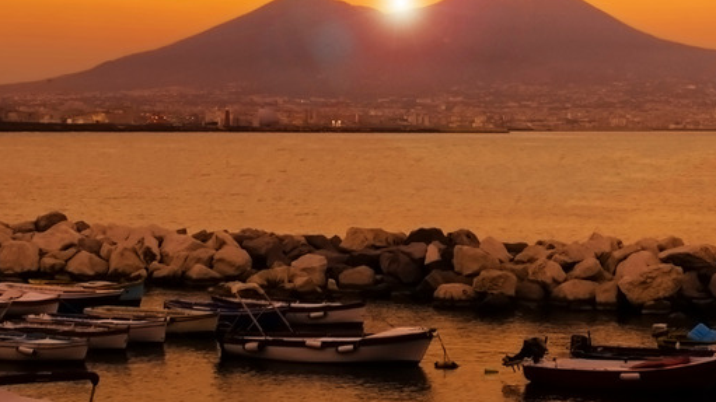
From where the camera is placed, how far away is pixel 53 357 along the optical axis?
30.1 meters

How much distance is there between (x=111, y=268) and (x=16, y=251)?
3.52 metres

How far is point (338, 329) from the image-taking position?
32004 mm

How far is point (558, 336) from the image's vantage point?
108ft

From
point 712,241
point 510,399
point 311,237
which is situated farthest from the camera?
point 712,241

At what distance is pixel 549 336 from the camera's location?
1300 inches

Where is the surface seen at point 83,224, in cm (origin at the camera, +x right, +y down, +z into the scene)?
(-971, 84, 5026)

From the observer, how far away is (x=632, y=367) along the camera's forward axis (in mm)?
26907

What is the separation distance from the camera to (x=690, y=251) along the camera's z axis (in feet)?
126

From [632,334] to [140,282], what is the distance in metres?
13.5

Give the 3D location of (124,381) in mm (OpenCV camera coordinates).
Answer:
(-4708, 3640, 28641)

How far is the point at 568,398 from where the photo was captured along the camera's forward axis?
26848 millimetres

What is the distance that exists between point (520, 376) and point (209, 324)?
8098 millimetres

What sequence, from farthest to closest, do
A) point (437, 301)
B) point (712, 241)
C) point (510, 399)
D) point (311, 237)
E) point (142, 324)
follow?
1. point (712, 241)
2. point (311, 237)
3. point (437, 301)
4. point (142, 324)
5. point (510, 399)

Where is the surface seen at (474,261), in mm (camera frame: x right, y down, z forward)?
(3236, 1678, 39060)

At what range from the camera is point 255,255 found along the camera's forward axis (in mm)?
43661

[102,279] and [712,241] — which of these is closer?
[102,279]

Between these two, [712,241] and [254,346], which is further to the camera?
[712,241]

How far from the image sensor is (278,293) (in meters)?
39.3

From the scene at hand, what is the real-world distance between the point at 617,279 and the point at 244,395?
13428 millimetres

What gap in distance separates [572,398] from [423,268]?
13579mm

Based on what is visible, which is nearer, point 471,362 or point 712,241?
point 471,362

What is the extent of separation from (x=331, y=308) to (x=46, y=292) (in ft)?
25.0
